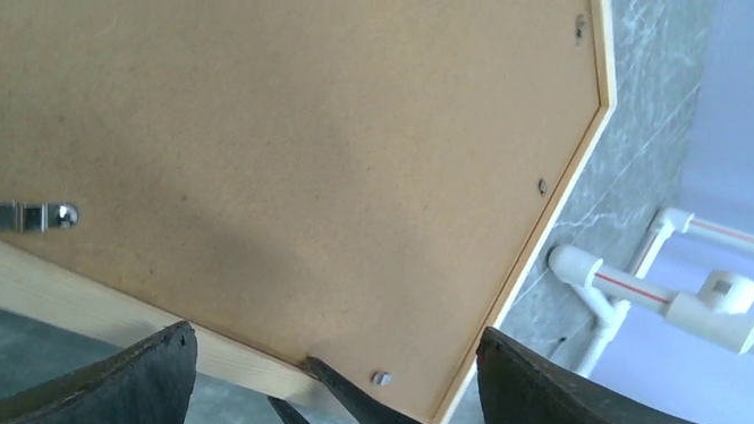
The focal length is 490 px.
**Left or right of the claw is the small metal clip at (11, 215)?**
Left.

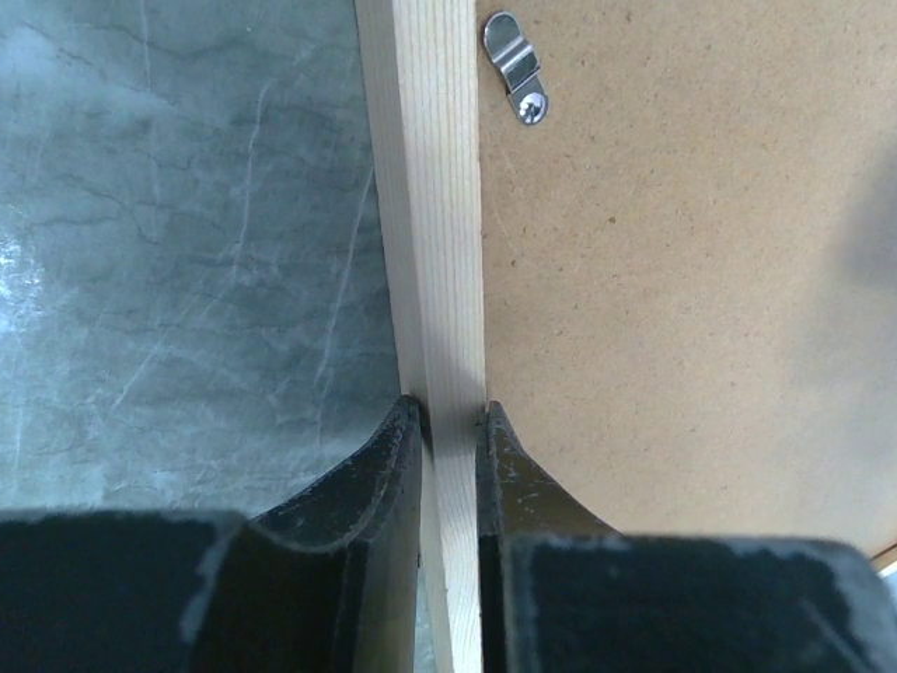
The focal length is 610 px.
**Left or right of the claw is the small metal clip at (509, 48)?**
Right.

